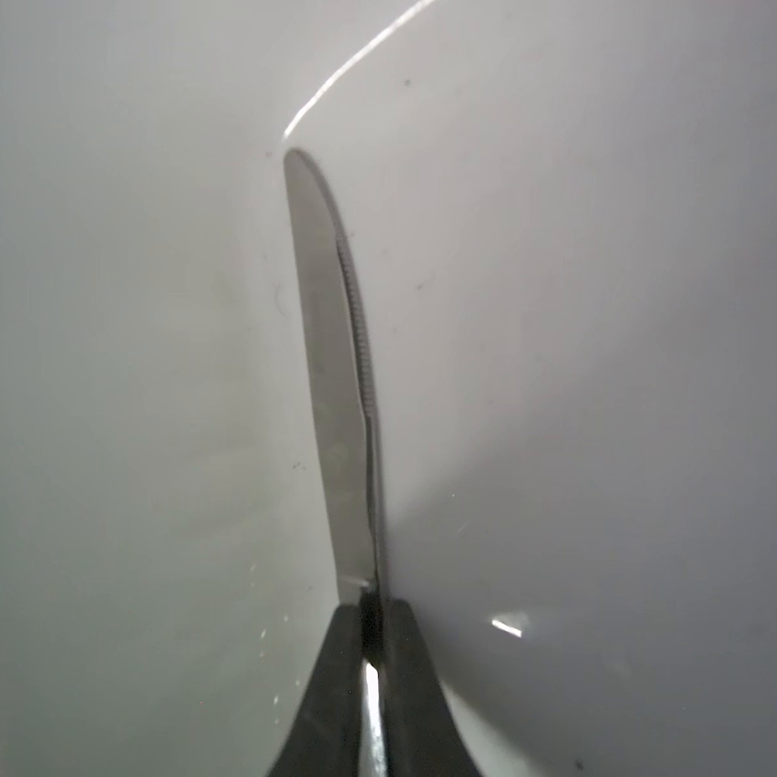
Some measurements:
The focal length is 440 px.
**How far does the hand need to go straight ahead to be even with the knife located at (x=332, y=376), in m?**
Something like 0.027 metres.

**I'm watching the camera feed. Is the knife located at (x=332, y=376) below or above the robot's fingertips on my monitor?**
In the image, the knife located at (x=332, y=376) is above the robot's fingertips.

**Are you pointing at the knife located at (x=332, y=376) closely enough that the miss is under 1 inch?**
no

